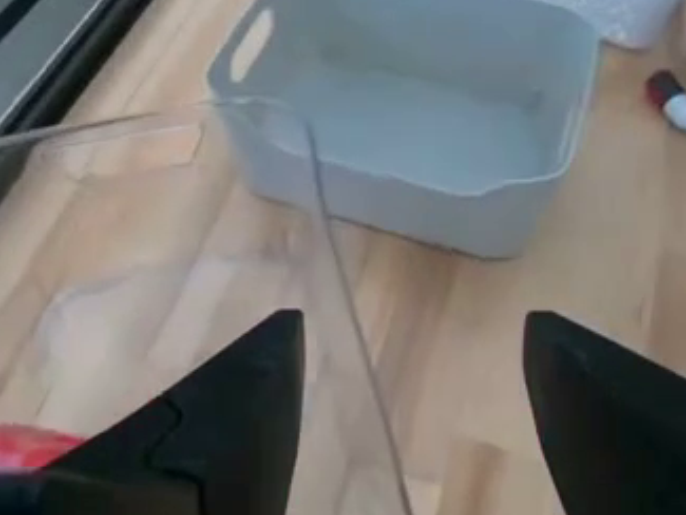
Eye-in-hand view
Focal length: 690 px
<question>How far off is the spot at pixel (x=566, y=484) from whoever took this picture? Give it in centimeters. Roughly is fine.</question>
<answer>9 cm</answer>
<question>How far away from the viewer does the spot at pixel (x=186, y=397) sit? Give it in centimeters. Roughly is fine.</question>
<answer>8 cm</answer>
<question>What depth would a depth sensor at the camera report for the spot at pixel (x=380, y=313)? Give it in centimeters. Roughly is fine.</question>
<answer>37 cm</answer>
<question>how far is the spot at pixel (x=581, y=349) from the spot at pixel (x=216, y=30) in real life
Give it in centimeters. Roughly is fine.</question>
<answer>47 cm</answer>
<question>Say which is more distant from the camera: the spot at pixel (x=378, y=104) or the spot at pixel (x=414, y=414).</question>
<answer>The spot at pixel (x=378, y=104)</answer>
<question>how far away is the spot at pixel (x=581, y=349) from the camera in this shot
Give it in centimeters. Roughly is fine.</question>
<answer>9 cm</answer>
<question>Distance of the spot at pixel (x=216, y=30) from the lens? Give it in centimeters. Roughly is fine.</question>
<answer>50 cm</answer>
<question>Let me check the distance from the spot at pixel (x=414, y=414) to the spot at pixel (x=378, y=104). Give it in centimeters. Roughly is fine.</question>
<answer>21 cm</answer>
